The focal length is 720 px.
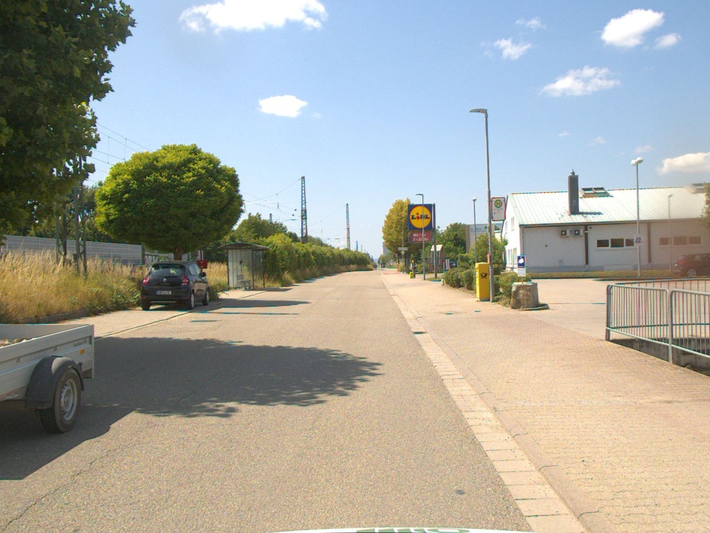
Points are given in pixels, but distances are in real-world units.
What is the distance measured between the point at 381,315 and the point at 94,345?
13096mm

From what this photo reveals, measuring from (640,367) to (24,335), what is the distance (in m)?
7.64

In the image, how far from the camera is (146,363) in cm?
1100

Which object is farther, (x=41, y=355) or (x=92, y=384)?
(x=92, y=384)

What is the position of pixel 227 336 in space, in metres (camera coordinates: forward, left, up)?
(14.91, 2.64, -1.38)

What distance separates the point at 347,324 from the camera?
17.5 meters

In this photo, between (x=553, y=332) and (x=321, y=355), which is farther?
(x=553, y=332)

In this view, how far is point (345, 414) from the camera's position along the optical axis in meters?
7.28

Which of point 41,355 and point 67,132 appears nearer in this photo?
point 41,355

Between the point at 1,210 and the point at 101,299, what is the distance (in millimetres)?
10417

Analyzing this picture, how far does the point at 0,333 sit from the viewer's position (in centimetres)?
841

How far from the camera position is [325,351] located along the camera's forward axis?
1225 centimetres

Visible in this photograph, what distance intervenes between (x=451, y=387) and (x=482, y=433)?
2.31 meters

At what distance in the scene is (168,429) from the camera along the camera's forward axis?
260 inches

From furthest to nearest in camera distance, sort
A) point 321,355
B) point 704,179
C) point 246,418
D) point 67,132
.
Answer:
point 704,179 > point 67,132 > point 321,355 > point 246,418

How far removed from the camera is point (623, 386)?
8.42 m

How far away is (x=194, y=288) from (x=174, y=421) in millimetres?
17478

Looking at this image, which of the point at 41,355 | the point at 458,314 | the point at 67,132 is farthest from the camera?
the point at 458,314

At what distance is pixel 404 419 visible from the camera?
23.3ft

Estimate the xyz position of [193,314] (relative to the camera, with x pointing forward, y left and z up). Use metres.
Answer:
(21.08, 4.71, -1.34)

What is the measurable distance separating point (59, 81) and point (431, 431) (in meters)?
8.83

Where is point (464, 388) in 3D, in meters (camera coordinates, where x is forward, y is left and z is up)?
(8.72, -1.34, -1.42)

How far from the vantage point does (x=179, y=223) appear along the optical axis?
88.4ft
